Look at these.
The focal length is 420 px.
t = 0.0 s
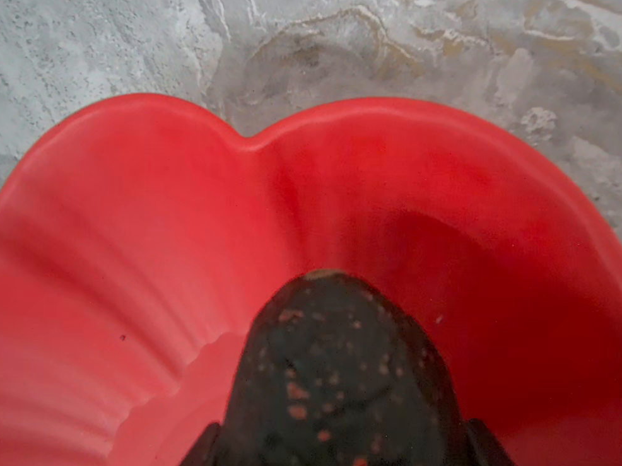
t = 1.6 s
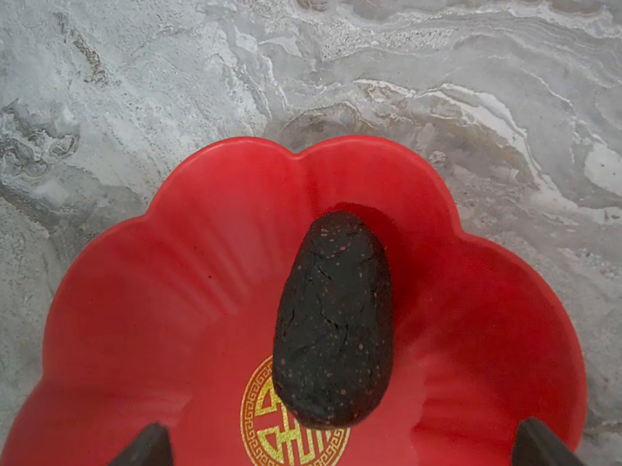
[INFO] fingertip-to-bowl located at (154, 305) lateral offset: 10 centimetres to the left
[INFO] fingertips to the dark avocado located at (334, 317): 8 centimetres
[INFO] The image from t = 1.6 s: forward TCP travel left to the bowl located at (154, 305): 13 centimetres
